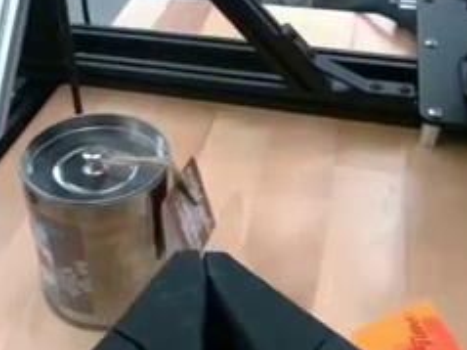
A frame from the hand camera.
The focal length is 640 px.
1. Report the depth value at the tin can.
The depth is 31.1 cm.
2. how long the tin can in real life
Somewhere around 11.3 cm.
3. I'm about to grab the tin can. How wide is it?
6.3 cm
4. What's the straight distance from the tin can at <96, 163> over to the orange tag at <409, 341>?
I'd say 16.4 cm.
